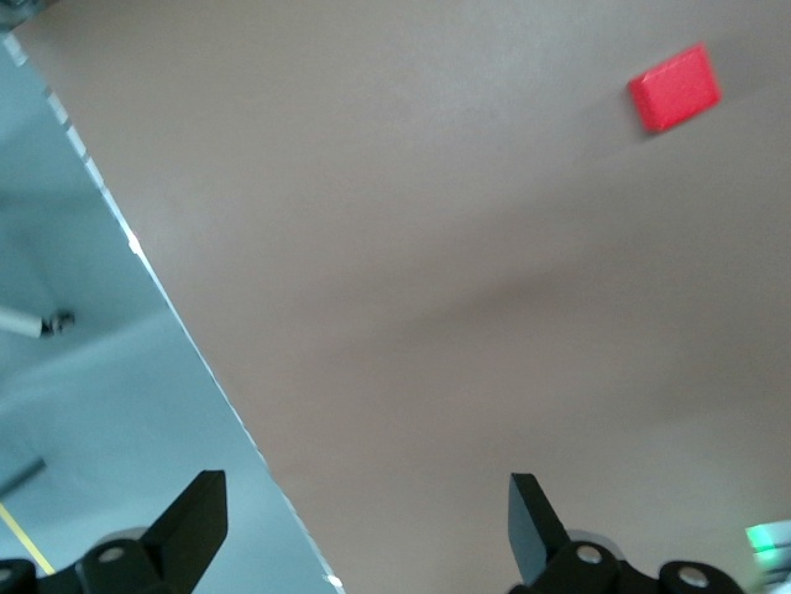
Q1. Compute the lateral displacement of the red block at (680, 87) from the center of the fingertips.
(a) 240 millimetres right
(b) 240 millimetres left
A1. (a)

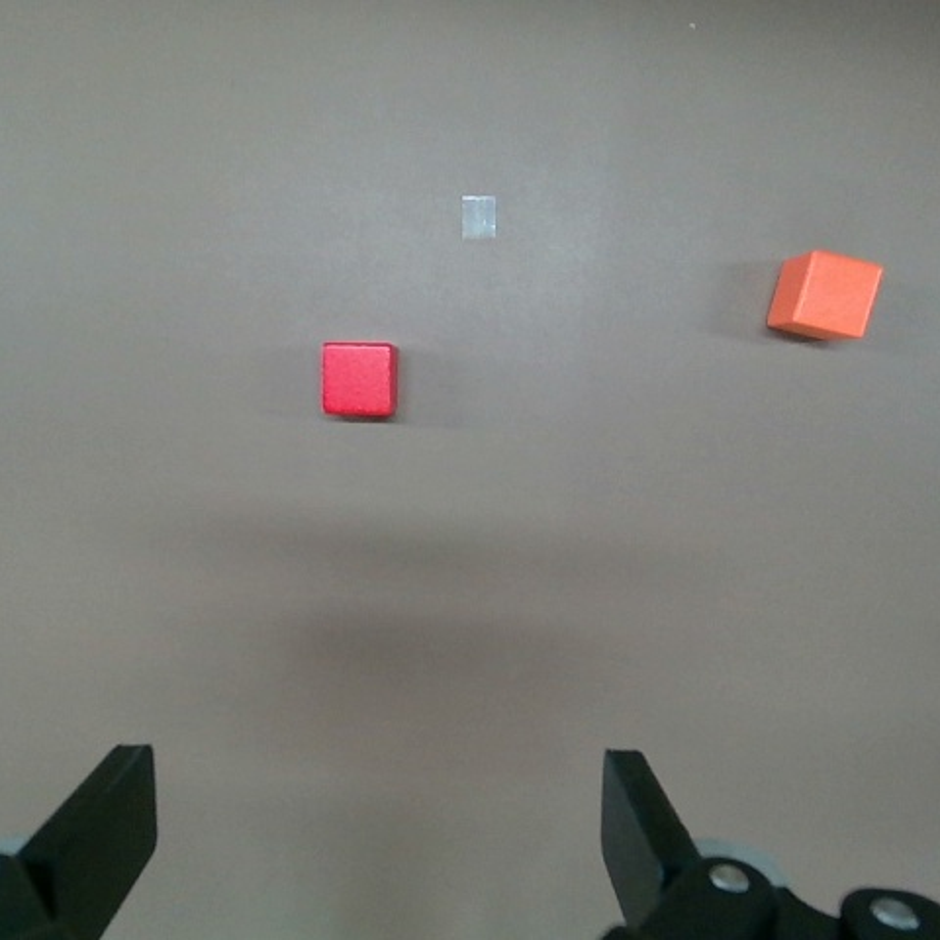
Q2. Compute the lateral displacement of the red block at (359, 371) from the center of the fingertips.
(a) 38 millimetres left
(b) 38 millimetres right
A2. (a)

